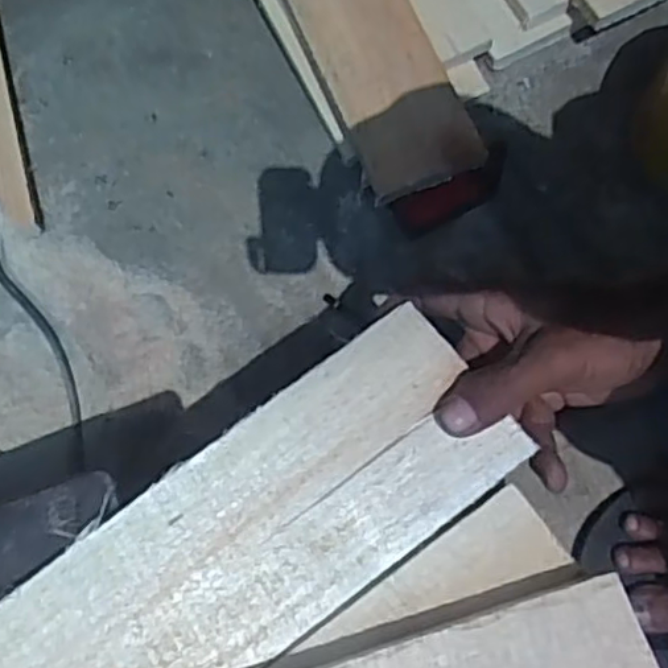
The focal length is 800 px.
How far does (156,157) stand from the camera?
0.739 m

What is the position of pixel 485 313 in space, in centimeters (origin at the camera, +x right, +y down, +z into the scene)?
(7.6, -1.1, 40.9)

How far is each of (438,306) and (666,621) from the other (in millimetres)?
322

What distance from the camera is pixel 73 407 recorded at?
2.247 ft

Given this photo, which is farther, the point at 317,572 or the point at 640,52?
the point at 640,52

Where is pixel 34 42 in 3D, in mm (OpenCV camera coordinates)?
(-307, -299, 780)

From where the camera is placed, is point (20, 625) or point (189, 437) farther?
point (189, 437)

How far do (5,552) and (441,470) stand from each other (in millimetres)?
230

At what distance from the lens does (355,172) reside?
0.711 metres

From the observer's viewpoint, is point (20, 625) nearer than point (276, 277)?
Yes

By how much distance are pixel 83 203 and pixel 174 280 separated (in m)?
0.121

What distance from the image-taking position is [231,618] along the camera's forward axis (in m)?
0.393

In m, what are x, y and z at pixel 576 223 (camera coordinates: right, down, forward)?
(0.205, -0.095, 0.682)

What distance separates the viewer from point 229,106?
745 millimetres

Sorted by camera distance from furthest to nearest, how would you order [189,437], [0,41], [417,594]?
[0,41] → [189,437] → [417,594]

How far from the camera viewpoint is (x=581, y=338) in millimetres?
380

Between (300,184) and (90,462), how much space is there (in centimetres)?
30.5

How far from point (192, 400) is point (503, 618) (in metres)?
0.373

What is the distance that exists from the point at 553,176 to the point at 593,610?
0.424 m

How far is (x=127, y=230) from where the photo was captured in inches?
28.53

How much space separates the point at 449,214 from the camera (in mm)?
700

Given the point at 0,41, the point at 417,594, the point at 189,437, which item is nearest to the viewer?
the point at 417,594

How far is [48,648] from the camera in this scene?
1.283 ft
